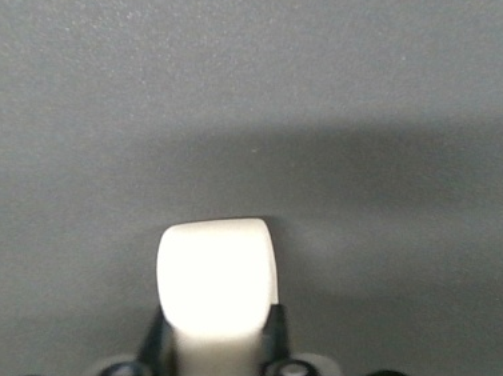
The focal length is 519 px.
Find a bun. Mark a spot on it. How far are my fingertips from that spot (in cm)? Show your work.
Where the fingertips would meet: at (222, 357), depth ≈ 16.4 cm
Bun: at (214, 296), depth ≈ 13.8 cm
Forward = object depth − fingertip depth = 13.8 − 16.4 = -2.6 cm
Right of the fingertips ≈ -0.1 cm
Down from the fingertips ≈ -2.6 cm
Distance = √(forward² + right² + down²) = √((-2.6)² + (-0.1)² + (-2.6)²) = 3.7 cm
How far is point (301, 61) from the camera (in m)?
0.163
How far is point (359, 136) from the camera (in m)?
0.167
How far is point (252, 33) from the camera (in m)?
0.162
